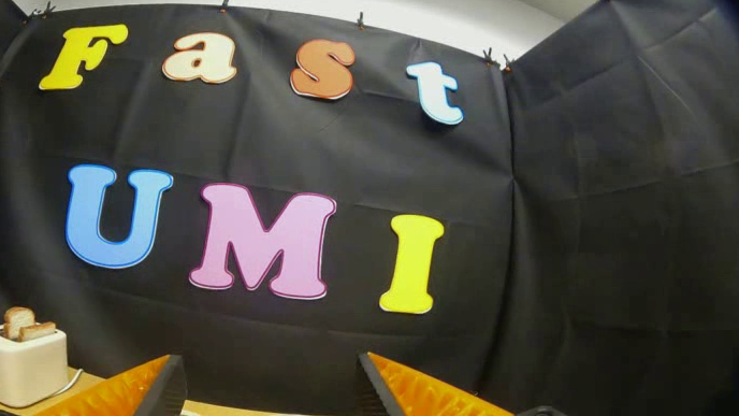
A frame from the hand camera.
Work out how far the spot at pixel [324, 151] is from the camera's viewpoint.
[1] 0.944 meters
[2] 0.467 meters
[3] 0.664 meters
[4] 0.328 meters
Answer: [1] 0.944 meters
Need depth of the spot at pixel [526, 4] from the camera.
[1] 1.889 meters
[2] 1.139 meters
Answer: [1] 1.889 meters
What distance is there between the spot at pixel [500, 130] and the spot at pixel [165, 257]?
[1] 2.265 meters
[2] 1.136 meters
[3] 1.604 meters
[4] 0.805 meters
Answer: [2] 1.136 meters
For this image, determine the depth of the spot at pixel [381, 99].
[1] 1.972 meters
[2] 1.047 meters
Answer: [2] 1.047 meters
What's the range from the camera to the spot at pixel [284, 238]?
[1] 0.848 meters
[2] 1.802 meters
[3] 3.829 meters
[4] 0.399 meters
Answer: [1] 0.848 meters
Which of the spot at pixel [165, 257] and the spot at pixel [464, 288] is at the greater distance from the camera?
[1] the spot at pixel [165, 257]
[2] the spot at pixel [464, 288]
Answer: [2] the spot at pixel [464, 288]
